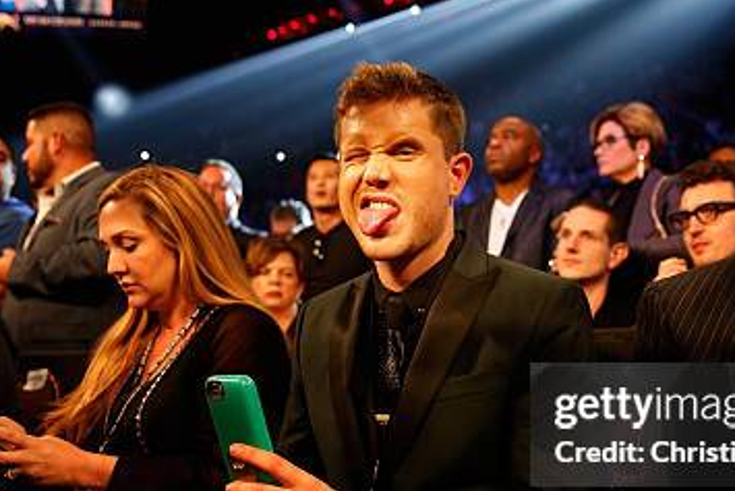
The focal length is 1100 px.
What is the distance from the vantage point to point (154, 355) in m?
2.97

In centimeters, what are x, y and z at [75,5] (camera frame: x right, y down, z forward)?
(-324, -267, 1251)

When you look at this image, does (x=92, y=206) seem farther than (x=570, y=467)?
Yes

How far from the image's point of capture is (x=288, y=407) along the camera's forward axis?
7.44 feet

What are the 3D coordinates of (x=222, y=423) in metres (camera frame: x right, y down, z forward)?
(-0.23, 0.28, 1.76)

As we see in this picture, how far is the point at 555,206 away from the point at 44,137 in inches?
89.9

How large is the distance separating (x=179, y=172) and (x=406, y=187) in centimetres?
110

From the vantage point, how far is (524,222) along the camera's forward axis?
16.6ft

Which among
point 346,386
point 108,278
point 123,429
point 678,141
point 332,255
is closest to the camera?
point 346,386

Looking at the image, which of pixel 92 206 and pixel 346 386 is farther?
pixel 92 206

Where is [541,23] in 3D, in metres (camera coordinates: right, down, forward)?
(1.80, -2.29, 11.39)

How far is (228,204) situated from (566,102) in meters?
5.43

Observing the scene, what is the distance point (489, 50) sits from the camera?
12.0 meters

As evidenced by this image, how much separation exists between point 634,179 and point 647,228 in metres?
0.40

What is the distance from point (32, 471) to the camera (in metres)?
2.61

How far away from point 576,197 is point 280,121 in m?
9.84

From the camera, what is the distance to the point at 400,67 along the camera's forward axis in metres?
2.21

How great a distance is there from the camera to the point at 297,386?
2254 millimetres

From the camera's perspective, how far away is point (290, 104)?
47.3 ft

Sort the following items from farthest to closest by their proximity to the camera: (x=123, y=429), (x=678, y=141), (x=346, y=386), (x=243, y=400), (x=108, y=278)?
(x=678, y=141), (x=108, y=278), (x=123, y=429), (x=346, y=386), (x=243, y=400)

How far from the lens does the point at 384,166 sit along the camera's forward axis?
2.14 metres

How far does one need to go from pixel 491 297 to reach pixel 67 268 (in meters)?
2.76

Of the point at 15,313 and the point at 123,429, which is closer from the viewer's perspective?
the point at 123,429
